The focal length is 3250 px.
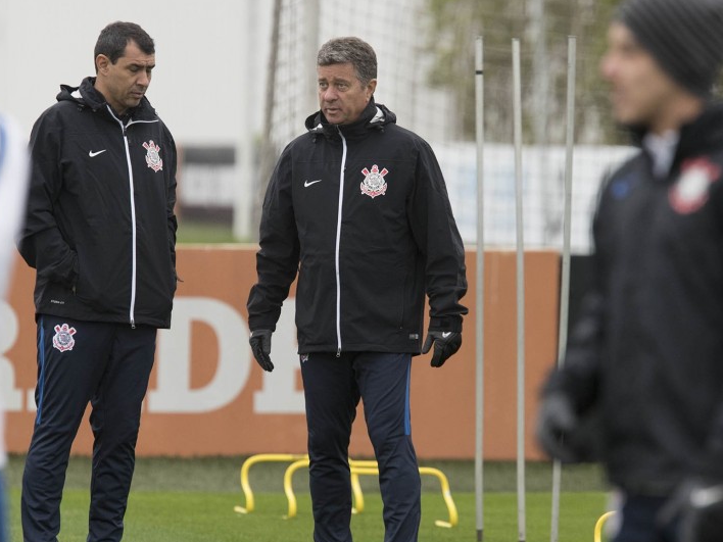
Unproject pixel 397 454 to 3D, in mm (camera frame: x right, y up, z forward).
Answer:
(145, -733, 12985)

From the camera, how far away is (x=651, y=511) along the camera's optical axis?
19.7 ft

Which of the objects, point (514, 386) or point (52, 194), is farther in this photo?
point (514, 386)

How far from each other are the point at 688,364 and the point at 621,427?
10.1 inches

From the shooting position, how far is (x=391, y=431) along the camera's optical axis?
13.0 m

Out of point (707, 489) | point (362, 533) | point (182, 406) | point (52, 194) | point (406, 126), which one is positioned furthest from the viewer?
point (406, 126)

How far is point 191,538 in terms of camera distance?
16.0m

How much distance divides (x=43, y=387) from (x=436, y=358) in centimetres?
161

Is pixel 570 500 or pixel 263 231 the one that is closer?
pixel 263 231

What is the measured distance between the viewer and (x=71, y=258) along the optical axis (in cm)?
1276

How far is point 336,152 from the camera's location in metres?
13.3

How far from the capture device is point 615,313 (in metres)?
6.15

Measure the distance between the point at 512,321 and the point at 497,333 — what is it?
0.42ft

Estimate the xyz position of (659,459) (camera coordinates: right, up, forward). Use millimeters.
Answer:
(538, -341, 5885)

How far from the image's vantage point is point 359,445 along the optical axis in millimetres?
20967

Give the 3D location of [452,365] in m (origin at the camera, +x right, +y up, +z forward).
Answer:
(0.59, -0.61, 21.04)

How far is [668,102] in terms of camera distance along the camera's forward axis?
6.09 metres

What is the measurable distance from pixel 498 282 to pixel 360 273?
8.26 meters

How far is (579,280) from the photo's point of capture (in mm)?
21504

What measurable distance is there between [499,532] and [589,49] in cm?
2703

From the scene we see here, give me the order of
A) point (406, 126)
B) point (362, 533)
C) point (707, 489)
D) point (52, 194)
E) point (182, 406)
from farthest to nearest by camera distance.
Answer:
point (406, 126), point (182, 406), point (362, 533), point (52, 194), point (707, 489)

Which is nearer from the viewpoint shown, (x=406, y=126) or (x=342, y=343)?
(x=342, y=343)

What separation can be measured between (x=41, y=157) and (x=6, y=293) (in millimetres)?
7500
